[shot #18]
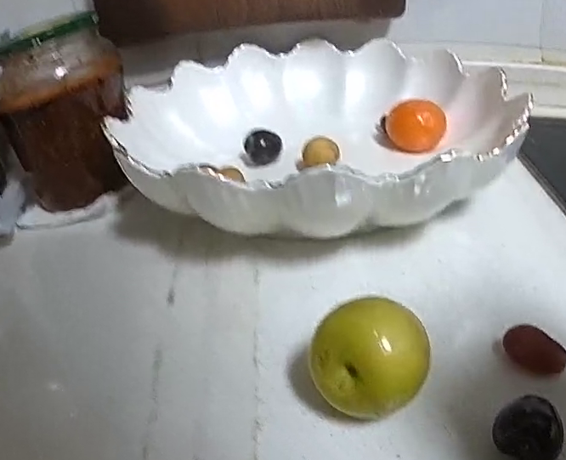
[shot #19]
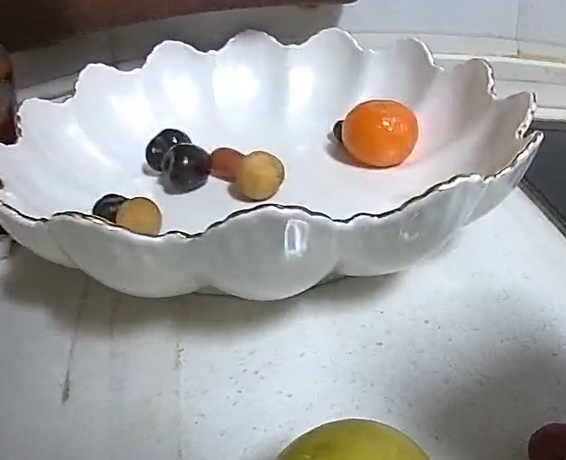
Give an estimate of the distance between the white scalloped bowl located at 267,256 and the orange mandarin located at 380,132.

roughly 6.2 inches

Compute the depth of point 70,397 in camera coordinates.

About 7.5 inches.

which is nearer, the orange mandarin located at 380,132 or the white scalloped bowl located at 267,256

Looks like the white scalloped bowl.

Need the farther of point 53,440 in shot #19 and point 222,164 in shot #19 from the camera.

Point 222,164 in shot #19 is the more distant one.

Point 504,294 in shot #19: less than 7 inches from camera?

no

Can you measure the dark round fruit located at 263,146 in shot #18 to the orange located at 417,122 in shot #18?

I get 4.4 inches.

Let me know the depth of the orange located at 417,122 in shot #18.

Its depth is about 14.6 inches.

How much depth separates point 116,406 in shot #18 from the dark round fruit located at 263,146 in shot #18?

Something like 6.0 inches.

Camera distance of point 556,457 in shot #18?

It's about 6.5 inches away.

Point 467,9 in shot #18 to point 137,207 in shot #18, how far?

Somewhere around 14.0 inches.

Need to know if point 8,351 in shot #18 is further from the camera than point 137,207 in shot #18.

no

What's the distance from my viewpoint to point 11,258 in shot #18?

Around 14.0 inches.

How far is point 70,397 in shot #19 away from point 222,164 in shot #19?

About 6.3 inches apart.

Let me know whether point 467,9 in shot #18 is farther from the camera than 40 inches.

no

